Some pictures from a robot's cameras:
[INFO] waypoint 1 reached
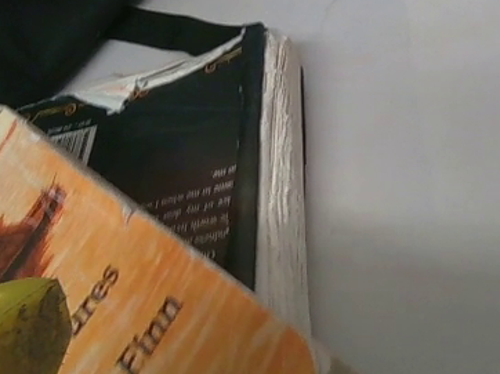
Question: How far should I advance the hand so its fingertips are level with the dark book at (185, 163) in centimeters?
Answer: 10.6

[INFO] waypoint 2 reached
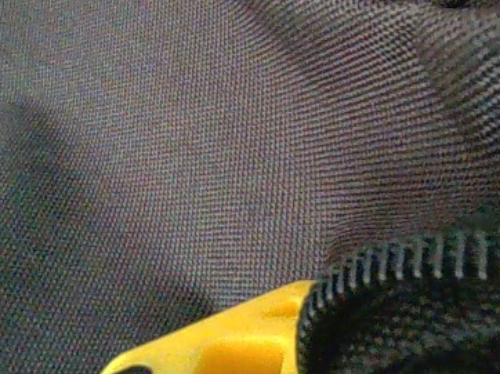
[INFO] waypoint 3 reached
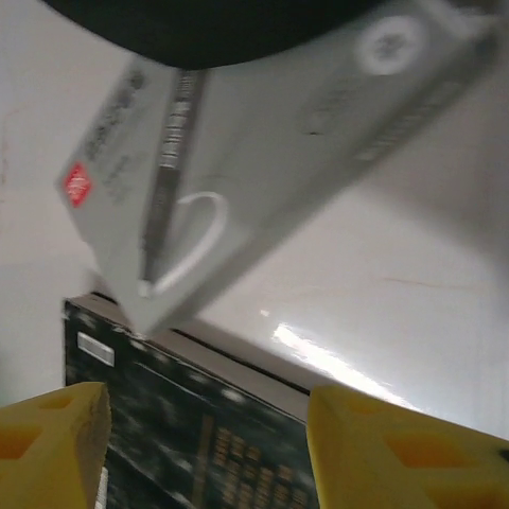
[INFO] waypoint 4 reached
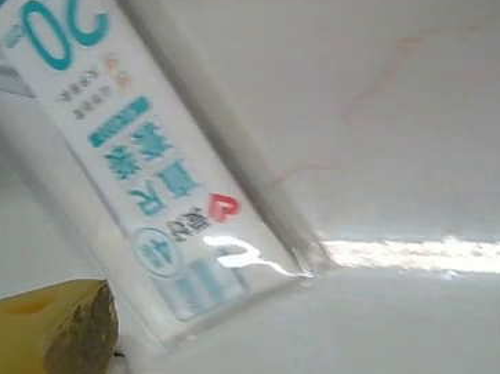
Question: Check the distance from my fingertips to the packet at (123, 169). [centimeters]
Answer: 12.5

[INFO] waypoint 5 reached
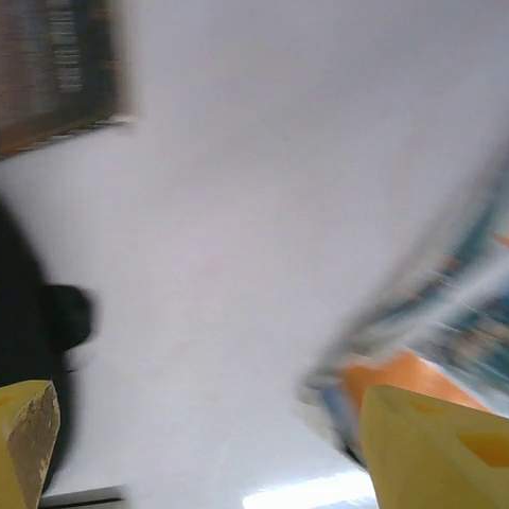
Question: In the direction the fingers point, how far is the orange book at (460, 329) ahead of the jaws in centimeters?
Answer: 7.5

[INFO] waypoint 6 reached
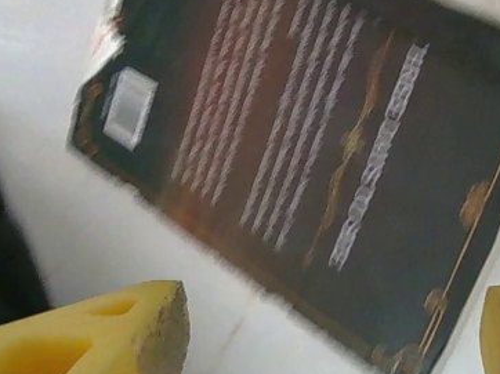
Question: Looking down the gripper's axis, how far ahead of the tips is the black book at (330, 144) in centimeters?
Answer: 10.3

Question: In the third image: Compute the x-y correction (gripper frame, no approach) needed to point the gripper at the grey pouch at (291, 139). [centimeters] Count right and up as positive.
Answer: (2.4, 4.8)

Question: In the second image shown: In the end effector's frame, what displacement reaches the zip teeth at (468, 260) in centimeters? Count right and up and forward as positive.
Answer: (1.4, 3.3, -2.4)

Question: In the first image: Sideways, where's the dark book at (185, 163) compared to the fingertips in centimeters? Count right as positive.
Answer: -5.6

